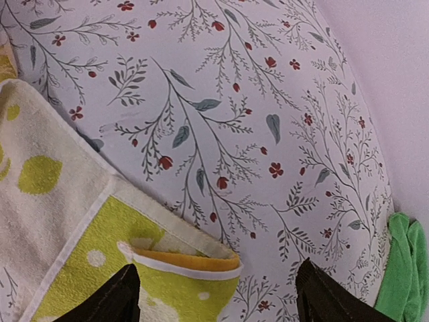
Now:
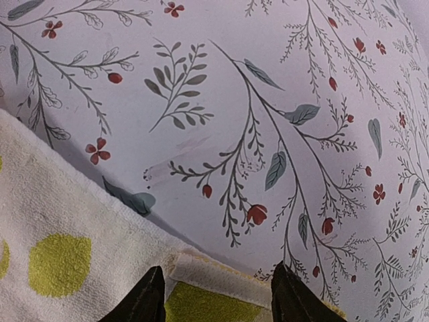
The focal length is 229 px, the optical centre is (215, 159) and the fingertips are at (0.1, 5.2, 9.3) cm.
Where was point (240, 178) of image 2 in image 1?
[156, 138]
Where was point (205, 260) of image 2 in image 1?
[128, 185]
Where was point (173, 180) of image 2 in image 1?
[115, 133]
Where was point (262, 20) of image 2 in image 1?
[189, 45]
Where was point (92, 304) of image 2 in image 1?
[53, 204]
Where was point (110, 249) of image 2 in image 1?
[72, 169]
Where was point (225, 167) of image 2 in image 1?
[147, 130]
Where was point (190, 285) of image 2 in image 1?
[117, 199]
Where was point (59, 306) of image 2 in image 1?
[33, 201]
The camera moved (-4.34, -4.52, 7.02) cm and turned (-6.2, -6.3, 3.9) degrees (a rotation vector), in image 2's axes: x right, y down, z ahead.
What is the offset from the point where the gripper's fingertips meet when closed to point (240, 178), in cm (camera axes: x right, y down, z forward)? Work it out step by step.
In image 1: (156, 138)
Lens distortion: small
Corrected for the turn = (156, 138) rotated by (6.2, 6.3, -3.9) degrees = (179, 117)
Parallax in x = 179 - 240 = -61 px
Pixels from centre = 179 - 215 = -36 px
Depth = (focal length · move right - pixels from centre · move ahead) / parallax = (229 · (-4.34) - (-36) · 7.02) / (-61) = (-993.86 - (-252.72)) / (-61) = -741.14 / (-61) = 12.1 cm
Right of the camera = (x - centre x) · depth / focal length = (240 - 215) · 12.1 / 229 = 1.3 cm
Down from the camera = (y - centre y) · depth / focal length = (178 - 159) · 12.1 / 229 = 1.0 cm
From the fingertips = (right, down, depth) - fingertips = (1.3, 1.0, 12.1) - (0.1, 5.2, 9.3) = (1.2, -4.2, 2.8) cm
If I closed now, would that point be between the fingertips? no
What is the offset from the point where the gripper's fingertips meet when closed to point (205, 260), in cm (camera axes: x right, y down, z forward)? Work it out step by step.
In image 1: (128, 185)
Lens distortion: small
Corrected for the turn = (128, 185) rotated by (6.2, 6.3, -3.9) degrees = (157, 164)
Parallax in y = 164 - 260 = -96 px
Pixels from centre = 164 - 159 = 5 px
Depth = (focal length · move down - pixels from centre · move ahead) / parallax = (229 · (-4.52) - 5 · 7.02) / (-96) = (-1035.08 - 35.1) / (-96) = -1070.18 / (-96) = 11.1 cm
Right of the camera ≈ -0.5 cm
Down from the camera ≈ 5.3 cm
From the fingertips = (right, down, depth) - fingertips = (-0.5, 5.3, 11.1) - (0.1, 5.2, 9.3) = (-0.6, 0.1, 1.8) cm
If I closed now, would that point be between the fingertips? no
